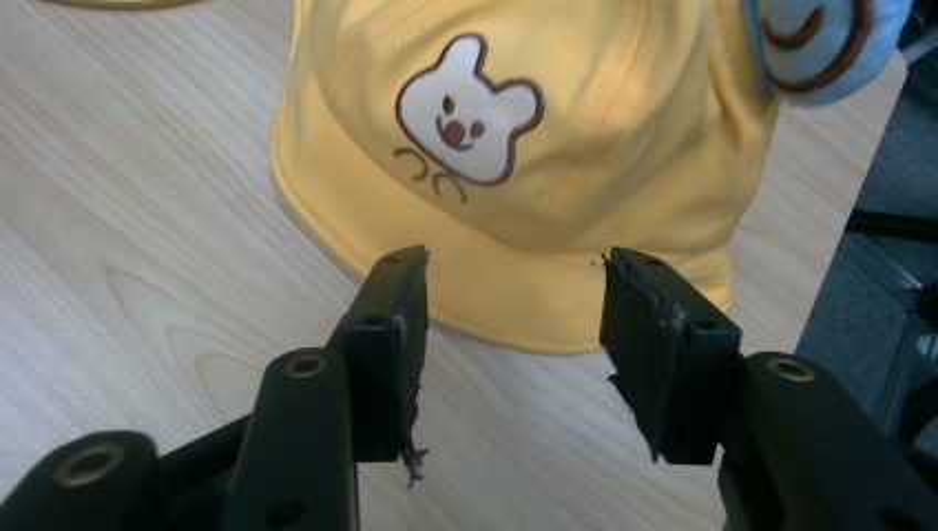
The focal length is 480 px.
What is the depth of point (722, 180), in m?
0.16
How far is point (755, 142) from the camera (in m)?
0.15
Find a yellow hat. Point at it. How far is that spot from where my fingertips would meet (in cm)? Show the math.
Where the fingertips would meet: at (506, 293), depth: about 11.2 cm
Yellow hat: at (518, 133), depth: about 14.0 cm
Ahead = object depth - fingertip depth = 14.0 - 11.2 = 2.8 cm
Right of the fingertips: about 0.6 cm
Down from the fingertips: about -4.5 cm
Straight-line distance = sqrt(ahead^2 + right^2 + down^2) = sqrt(2.8^2 + 0.6^2 + (-4.5)^2) = 5.3 cm
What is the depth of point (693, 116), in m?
0.14
